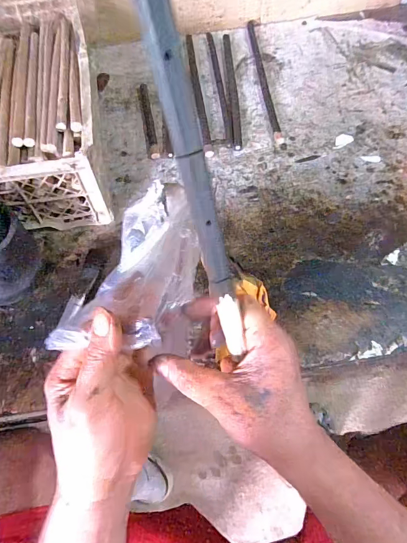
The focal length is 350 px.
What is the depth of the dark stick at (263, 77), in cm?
69.4
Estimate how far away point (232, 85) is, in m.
0.676
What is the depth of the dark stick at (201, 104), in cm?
68.7
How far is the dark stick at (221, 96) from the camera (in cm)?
68.7
